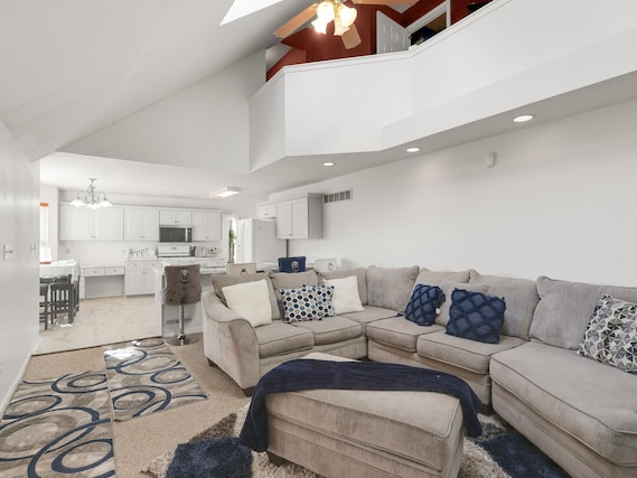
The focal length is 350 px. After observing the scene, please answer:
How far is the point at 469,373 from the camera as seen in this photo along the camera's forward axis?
106 inches

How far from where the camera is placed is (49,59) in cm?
194

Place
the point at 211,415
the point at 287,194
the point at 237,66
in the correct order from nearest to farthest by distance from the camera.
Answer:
the point at 211,415 → the point at 237,66 → the point at 287,194

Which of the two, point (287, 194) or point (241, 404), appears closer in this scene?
point (241, 404)

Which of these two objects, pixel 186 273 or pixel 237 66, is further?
pixel 237 66

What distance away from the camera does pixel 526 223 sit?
329 centimetres

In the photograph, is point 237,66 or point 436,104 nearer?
point 436,104

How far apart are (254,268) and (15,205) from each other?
2.32 meters

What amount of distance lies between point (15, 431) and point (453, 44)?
4719 millimetres

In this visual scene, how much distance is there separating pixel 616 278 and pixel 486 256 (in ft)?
3.51

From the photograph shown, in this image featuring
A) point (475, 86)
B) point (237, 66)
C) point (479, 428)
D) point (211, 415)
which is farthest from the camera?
point (237, 66)

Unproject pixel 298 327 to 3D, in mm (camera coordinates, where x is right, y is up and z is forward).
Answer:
(-196, -847, 3334)

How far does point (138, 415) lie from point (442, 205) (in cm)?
361

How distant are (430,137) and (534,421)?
248 centimetres

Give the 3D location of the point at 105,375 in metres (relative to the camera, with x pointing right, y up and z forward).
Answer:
(-2.03, -1.31, 3.28)

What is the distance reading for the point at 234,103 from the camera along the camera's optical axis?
5.33 m

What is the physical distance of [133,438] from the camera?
2.25m

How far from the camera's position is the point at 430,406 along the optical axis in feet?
5.58

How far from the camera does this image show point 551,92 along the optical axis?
249 centimetres

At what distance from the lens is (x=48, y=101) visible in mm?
2499

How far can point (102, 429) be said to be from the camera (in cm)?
236

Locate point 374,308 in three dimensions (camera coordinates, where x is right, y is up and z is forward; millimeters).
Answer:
(655, -817, 4119)

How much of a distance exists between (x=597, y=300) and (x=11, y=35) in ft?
12.4
